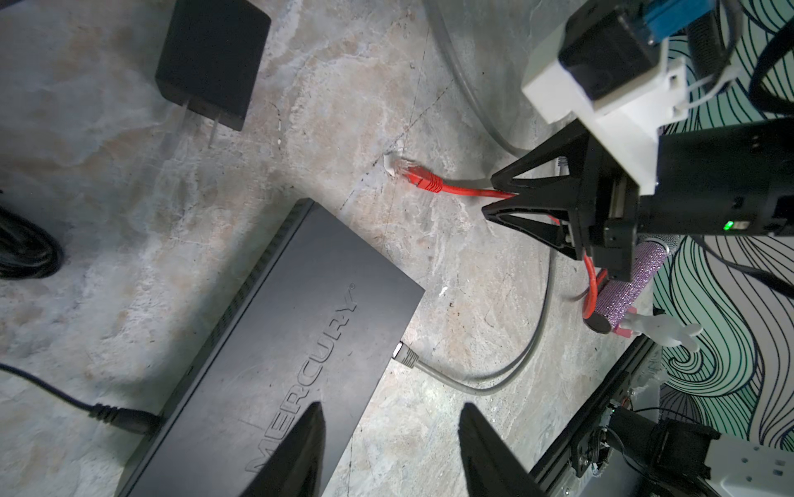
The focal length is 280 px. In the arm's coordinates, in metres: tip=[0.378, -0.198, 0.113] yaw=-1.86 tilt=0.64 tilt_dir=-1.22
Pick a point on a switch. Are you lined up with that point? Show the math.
Switch: pixel (279, 344)
Where the gripper would land if lowered vertically: (316, 336)
Offset right in the image ≈ -0.021 m
Offset up in the image ≈ 0.000 m
Image right, in the arm's axes = (cos(yaw), sin(yaw)) = (cos(-1.86), sin(-1.86)) = (-0.285, -0.958)
Image up, in the arm's axes = (-sin(yaw), cos(yaw)) = (0.958, -0.285)
Move = offset right * image right + offset up * image up = -0.021 * (-0.285, -0.958) + 0.000 * (0.958, -0.285) = (0.006, 0.020) m
Goal = tip + move = (0.378, -0.198) + (0.006, 0.020) = (0.384, -0.178) m
Distance to move = sqrt(0.006^2 + 0.020^2) = 0.021 m
Lined up (within 0.02 m)? 0.021 >= 0.02, so no
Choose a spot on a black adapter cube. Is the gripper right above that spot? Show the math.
Black adapter cube: pixel (212, 60)
Where the gripper would land if lowered vertically: (316, 336)
Offset right in the image ≈ -0.044 m
Offset up in the image ≈ 0.128 m
Image right, in the arm's axes = (cos(yaw), sin(yaw)) = (cos(-1.86), sin(-1.86)) = (-0.285, -0.958)
Image up, in the arm's axes = (-sin(yaw), cos(yaw)) = (0.958, -0.285)
Move = offset right * image right + offset up * image up = -0.044 * (-0.285, -0.958) + 0.128 * (0.958, -0.285) = (0.135, 0.006) m
Goal = tip + move = (0.378, -0.198) + (0.135, 0.006) = (0.513, -0.192) m
Distance to move = sqrt(0.135^2 + 0.006^2) = 0.135 m
Lined up (within 0.02 m)? 0.135 >= 0.02, so no
